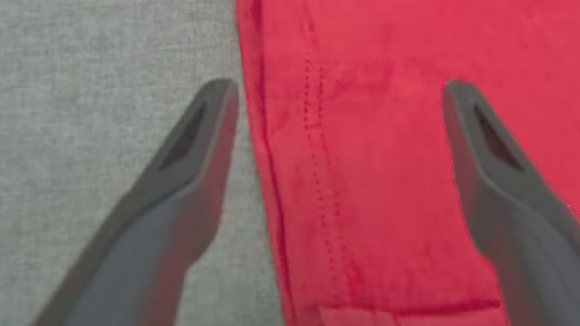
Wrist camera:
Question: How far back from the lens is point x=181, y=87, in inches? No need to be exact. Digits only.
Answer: 7

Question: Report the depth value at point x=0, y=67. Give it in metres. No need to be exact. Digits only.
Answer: 0.17

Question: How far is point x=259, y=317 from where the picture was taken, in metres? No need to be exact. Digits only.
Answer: 0.15

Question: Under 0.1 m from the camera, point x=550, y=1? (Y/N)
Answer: N

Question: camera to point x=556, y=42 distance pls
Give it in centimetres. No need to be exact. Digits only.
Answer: 17

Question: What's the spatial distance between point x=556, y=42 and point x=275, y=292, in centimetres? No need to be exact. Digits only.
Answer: 12

